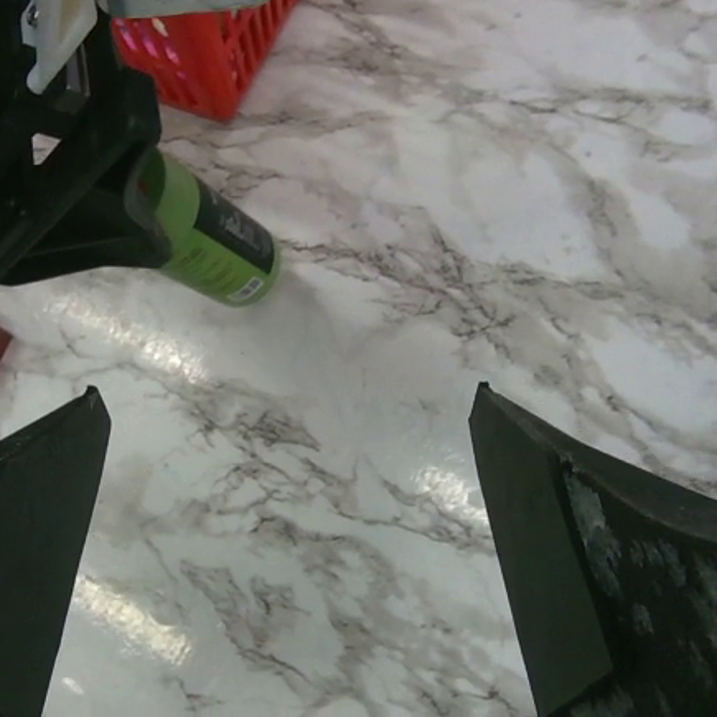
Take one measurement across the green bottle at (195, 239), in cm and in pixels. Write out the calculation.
Actual size ≈ 4.5 cm
Edges: (168, 276), (226, 200)
Size in pixels = √((226 − 168)² + (276 − 200)²) = 96 px
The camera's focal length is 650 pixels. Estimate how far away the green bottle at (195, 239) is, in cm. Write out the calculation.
Distance from the camera = focal length × actual size / size in pixels = 650 × 4.5 / 96 = 30.5 cm
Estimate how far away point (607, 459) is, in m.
0.103
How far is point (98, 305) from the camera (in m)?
0.417
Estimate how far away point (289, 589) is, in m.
0.351
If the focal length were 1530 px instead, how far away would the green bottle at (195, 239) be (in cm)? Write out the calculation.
Distance from the camera = focal length × actual size / size in pixels = 1530 × 4.5 / 96 = 71.7 cm
